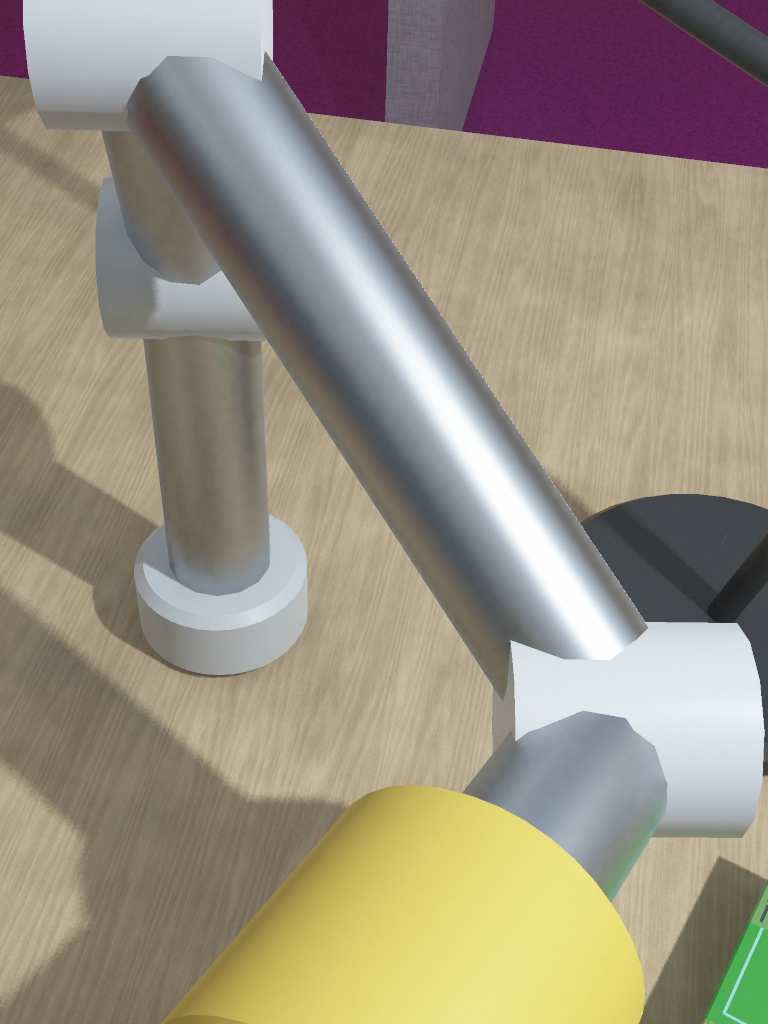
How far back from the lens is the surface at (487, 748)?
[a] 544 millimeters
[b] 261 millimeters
[a]
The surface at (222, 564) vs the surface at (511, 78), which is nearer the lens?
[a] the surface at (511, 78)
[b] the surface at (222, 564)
[b]
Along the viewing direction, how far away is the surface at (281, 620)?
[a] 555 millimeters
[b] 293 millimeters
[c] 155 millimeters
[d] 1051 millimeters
[a]
